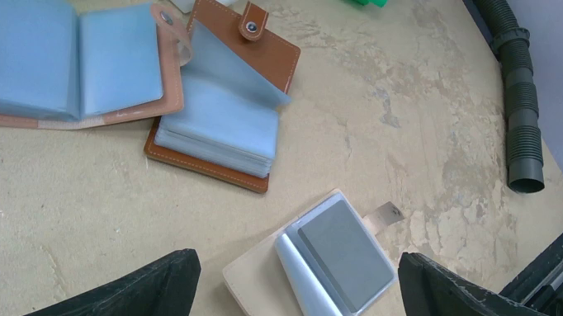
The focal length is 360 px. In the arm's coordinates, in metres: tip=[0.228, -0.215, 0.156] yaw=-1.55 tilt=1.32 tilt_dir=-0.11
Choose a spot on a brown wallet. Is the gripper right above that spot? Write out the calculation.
Brown wallet: at (268, 53)
Going straight down, the gripper lands at: (215, 308)
Offset right in the picture ≈ 0.011 m
Offset up in the picture ≈ 0.229 m
Picture right, in the arm's axes = (cos(yaw), sin(yaw)) = (cos(-1.55), sin(-1.55)) = (0.021, -1.000)
Picture up, in the arm's axes = (-sin(yaw), cos(yaw)) = (1.000, 0.021)
Move = offset right × picture right + offset up × picture up = 0.011 × (0.021, -1.000) + 0.229 × (1.000, 0.021) = (0.229, -0.006) m
Target = tip + move = (0.228, -0.215) + (0.229, -0.006) = (0.457, -0.221) m
Length of the move = √(0.229² + (-0.006)²) = 0.229 m
Lined up (within 0.02 m)? 0.229 ≥ 0.02, so no
